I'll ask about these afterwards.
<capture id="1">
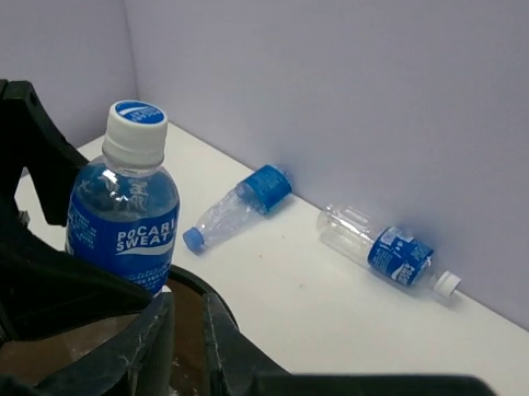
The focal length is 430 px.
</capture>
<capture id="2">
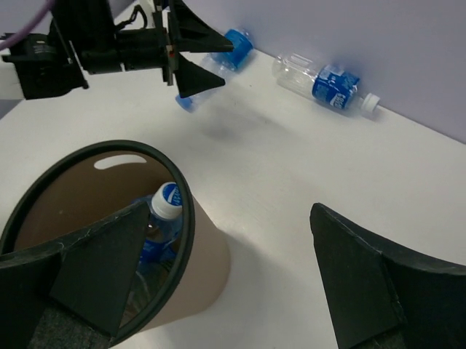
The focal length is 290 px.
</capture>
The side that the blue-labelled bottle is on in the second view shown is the right.
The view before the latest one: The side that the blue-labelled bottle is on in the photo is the left.
